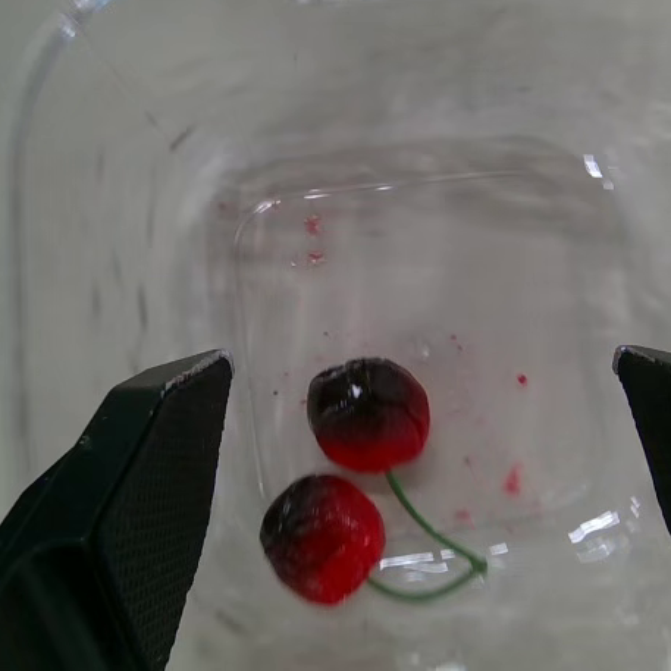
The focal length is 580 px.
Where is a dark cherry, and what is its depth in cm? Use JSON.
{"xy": [366, 405], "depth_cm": 14.7}
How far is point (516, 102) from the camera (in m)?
0.181
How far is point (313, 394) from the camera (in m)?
0.156
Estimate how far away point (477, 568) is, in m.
0.164
